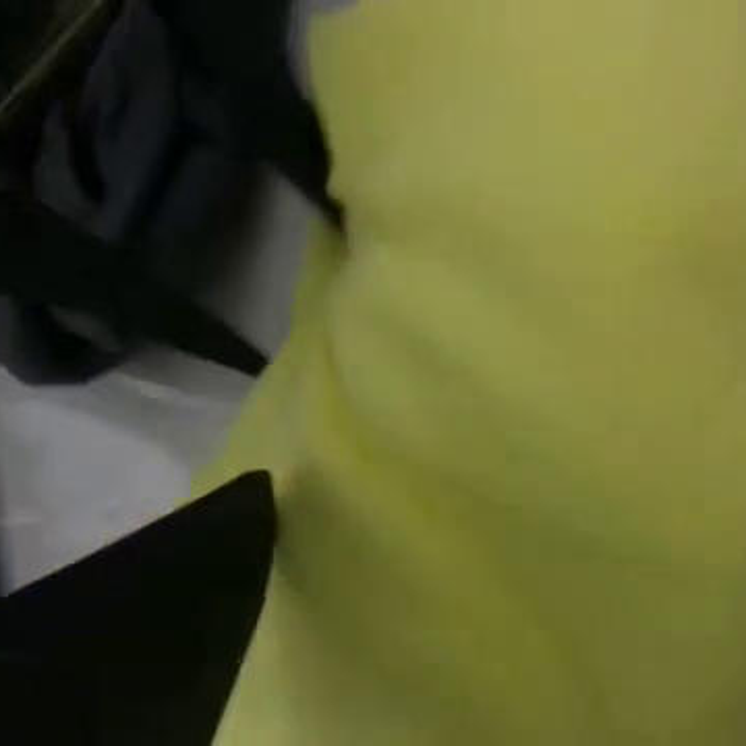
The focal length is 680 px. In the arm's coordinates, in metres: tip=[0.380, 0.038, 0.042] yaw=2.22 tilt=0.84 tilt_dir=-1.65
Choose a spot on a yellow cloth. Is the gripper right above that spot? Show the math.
Yellow cloth: at (608, 394)
Spot straight below the gripper: (506, 491)
Offset right in the image ≈ 0.019 m
Offset up in the image ≈ 0.013 m
Image right, in the arm's axes = (cos(yaw), sin(yaw)) = (cos(2.22), sin(2.22)) = (-0.605, 0.797)
Image up, in the arm's axes = (-sin(yaw), cos(yaw)) = (-0.797, -0.605)
Move = offset right × image right + offset up × image up = 0.019 × (-0.605, 0.797) + 0.013 × (-0.797, -0.605) = (-0.022, 0.007) m
Goal = tip + move = (0.380, 0.038) + (-0.022, 0.007) = (0.358, 0.045) m
Distance to move = √((-0.022)² + 0.007²) = 0.023 m
Lined up (within 0.02 m)? 0.023 ≥ 0.02, so no
